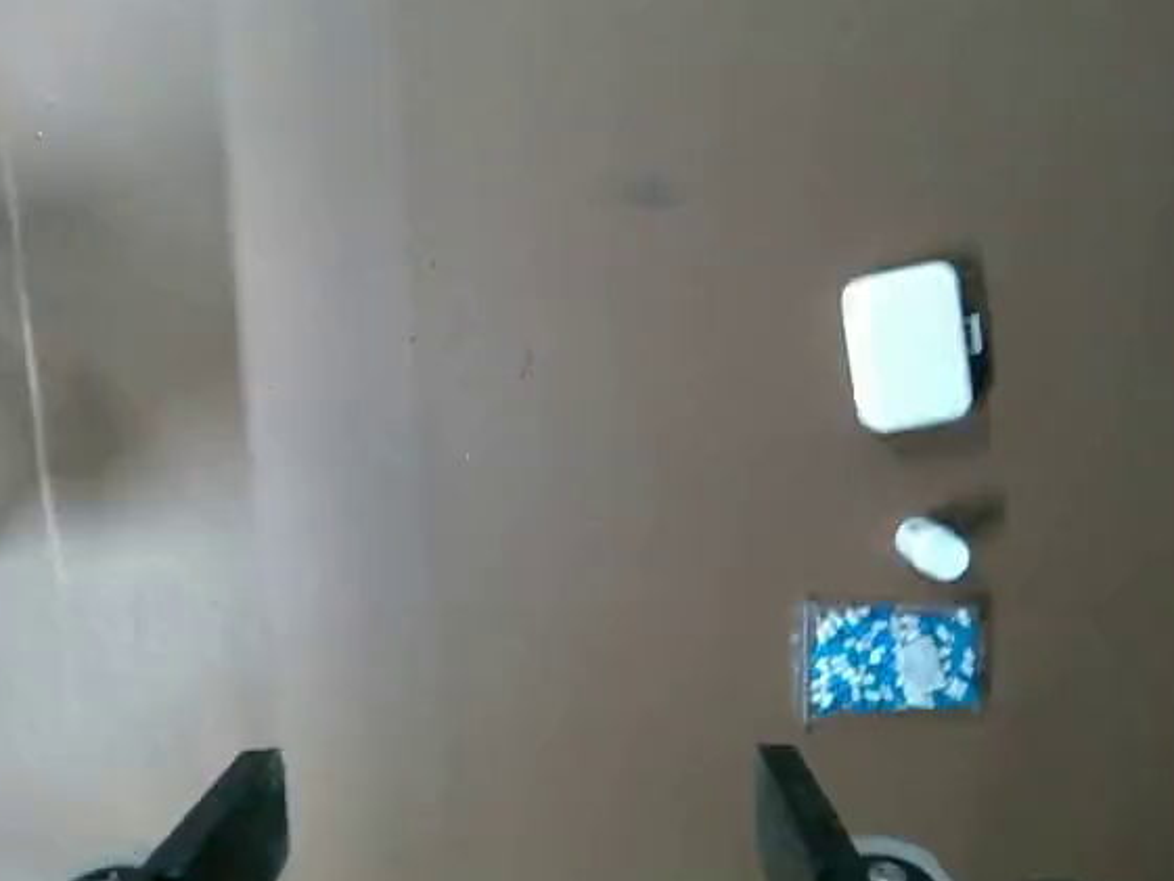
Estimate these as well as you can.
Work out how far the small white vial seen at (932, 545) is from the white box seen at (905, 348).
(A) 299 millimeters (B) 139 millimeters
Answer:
(B) 139 millimeters
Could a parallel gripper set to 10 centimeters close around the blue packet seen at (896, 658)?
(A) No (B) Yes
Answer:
(B) Yes
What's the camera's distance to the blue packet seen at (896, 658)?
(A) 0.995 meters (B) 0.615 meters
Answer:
(B) 0.615 meters
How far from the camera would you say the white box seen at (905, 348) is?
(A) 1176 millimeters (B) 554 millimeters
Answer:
(B) 554 millimeters
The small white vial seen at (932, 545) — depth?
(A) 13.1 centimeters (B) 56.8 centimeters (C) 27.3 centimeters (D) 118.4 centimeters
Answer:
(B) 56.8 centimeters
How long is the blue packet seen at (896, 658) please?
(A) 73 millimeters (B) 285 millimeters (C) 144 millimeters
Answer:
(C) 144 millimeters
